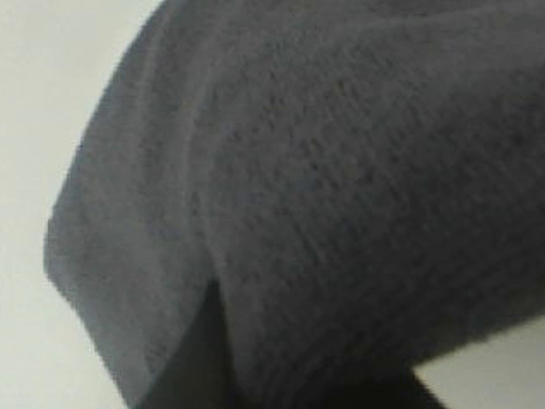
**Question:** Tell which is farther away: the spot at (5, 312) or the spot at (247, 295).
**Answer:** the spot at (5, 312)

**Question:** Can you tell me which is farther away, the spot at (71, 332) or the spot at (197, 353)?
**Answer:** the spot at (71, 332)

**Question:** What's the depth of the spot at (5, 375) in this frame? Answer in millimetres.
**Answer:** 303 mm

